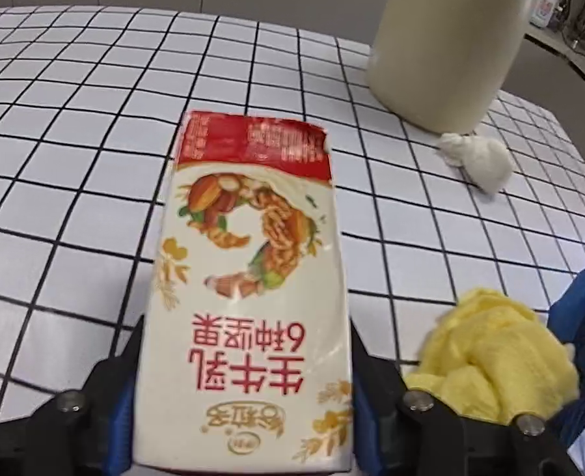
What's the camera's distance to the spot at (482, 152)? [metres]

About 0.288 m.

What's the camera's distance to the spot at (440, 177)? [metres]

About 0.300 m.

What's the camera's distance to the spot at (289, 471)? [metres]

About 0.077 m.

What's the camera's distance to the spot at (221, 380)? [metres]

About 0.087 m.

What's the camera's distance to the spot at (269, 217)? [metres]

About 0.112 m.

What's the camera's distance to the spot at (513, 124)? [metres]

About 0.418 m.

